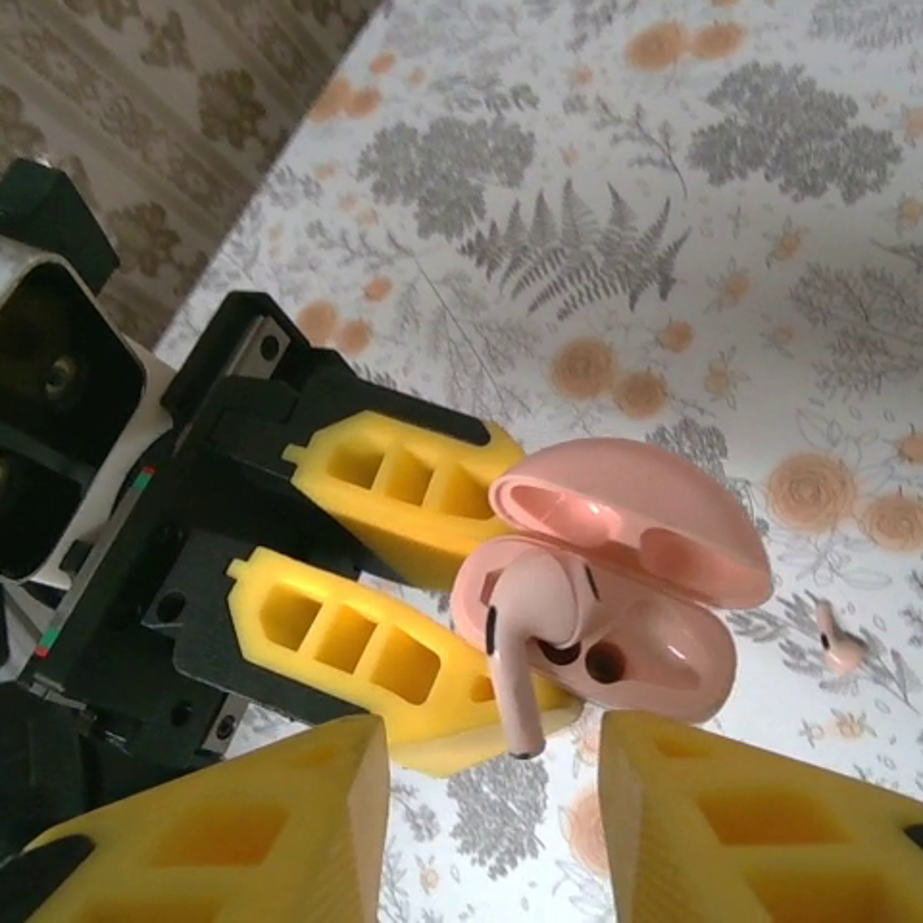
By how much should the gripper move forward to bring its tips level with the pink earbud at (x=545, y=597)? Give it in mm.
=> Still 32 millimeters.
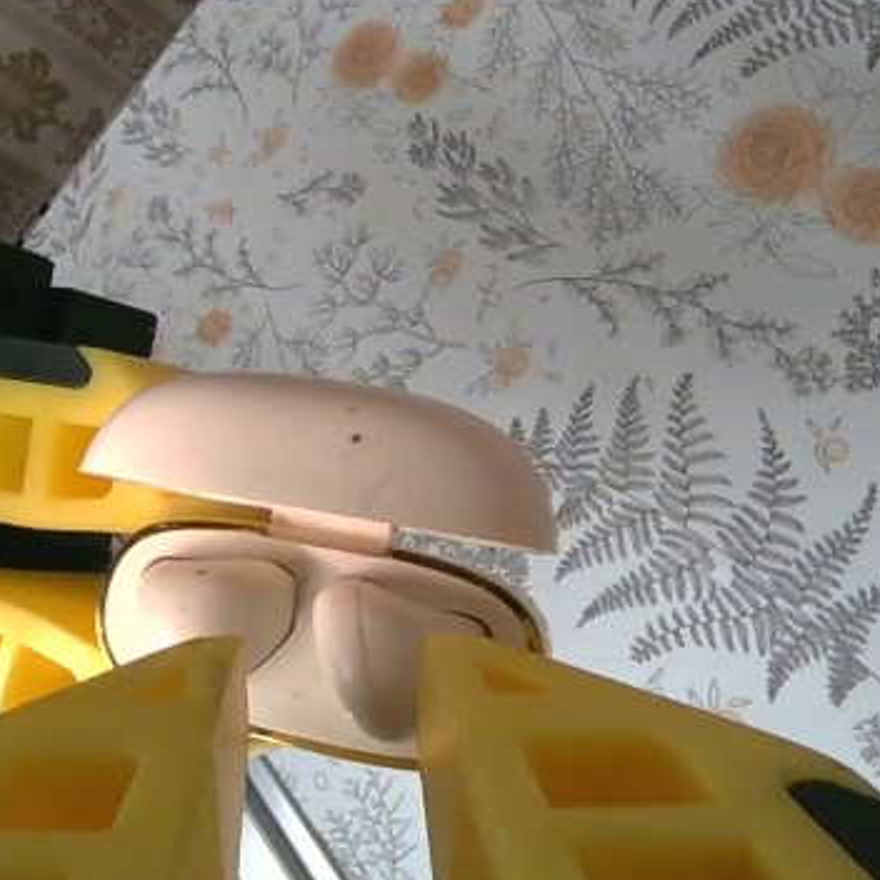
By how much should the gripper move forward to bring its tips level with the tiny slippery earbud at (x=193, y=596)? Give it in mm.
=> Still 16 millimeters.
